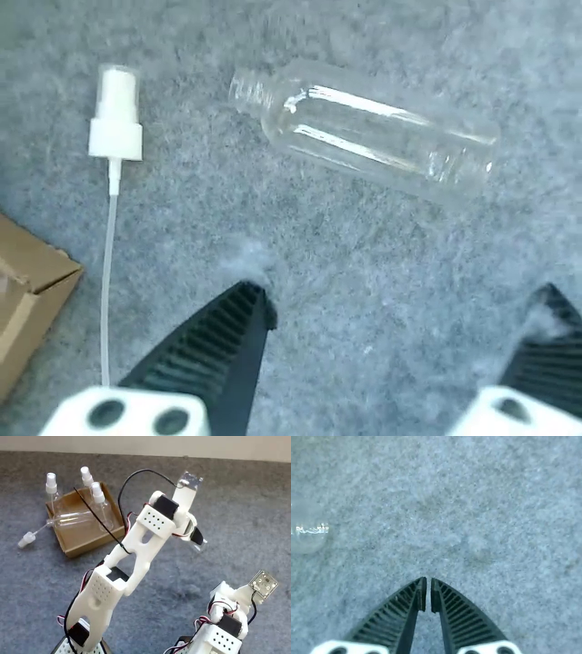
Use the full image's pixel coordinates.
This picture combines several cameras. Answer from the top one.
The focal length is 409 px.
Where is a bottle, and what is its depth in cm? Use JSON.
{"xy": [364, 136], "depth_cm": 19.8}
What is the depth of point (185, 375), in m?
0.089
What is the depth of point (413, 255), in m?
0.207
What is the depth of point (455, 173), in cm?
20.0
